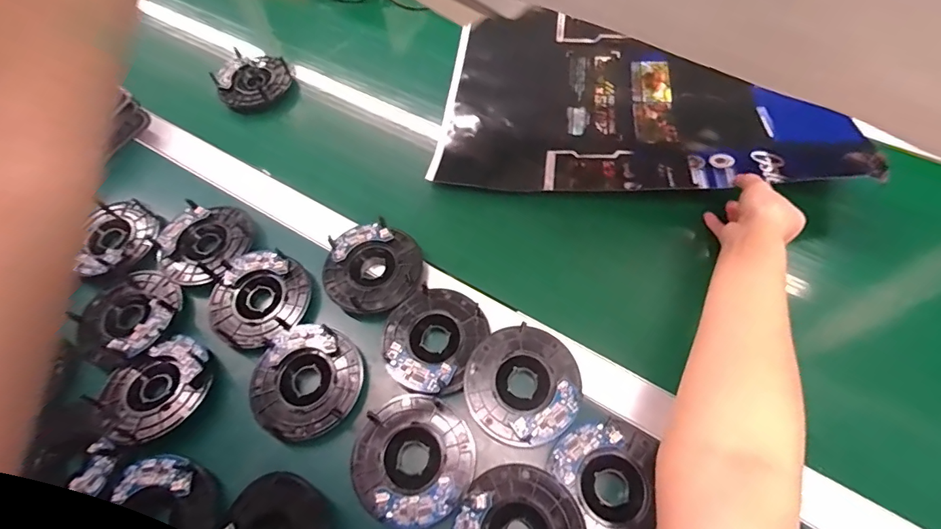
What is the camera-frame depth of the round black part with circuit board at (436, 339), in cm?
42.1
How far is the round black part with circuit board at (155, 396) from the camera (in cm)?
41.5
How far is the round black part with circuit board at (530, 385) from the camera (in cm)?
39.8
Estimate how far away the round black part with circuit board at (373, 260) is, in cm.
46.1
